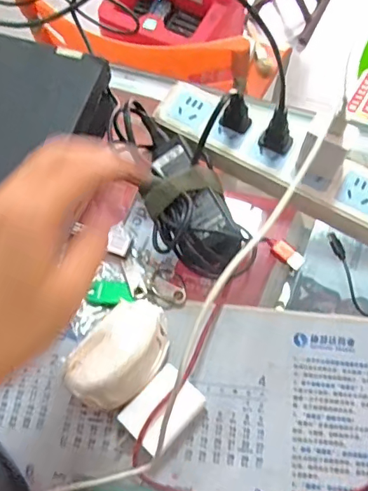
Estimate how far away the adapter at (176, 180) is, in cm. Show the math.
Edges: (138, 101), (210, 279)
Physical size ~ 15.8 cm
Apparent size = sqrt((210 - 138)**2 + (279 - 101)**2) = 192 px
Focal length ~ 480 px
Depth = focal length * physical size / apparent size = 480 * 15.8 / 192 = 39.5 cm
